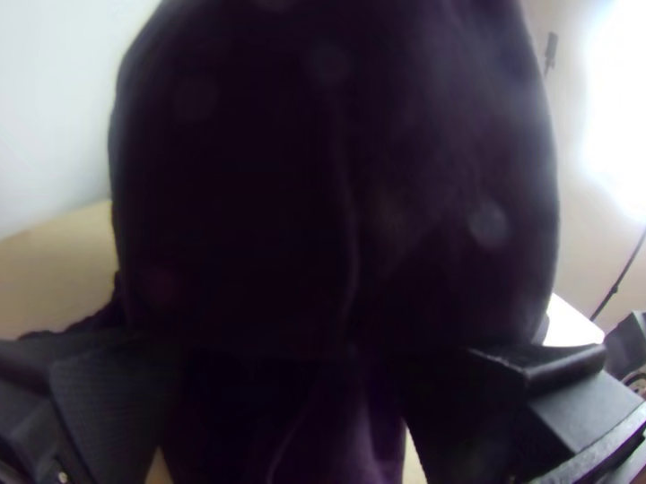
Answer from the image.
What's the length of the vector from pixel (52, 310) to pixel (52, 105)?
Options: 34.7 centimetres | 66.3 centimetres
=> 34.7 centimetres
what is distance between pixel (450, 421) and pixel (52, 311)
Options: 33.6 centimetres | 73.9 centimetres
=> 33.6 centimetres
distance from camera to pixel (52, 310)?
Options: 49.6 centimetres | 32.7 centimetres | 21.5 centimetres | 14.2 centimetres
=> 21.5 centimetres
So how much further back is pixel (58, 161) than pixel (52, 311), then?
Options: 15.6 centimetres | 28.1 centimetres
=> 15.6 centimetres
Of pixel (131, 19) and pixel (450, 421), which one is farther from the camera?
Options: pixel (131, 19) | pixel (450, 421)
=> pixel (131, 19)
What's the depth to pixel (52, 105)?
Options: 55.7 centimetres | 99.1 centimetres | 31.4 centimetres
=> 31.4 centimetres
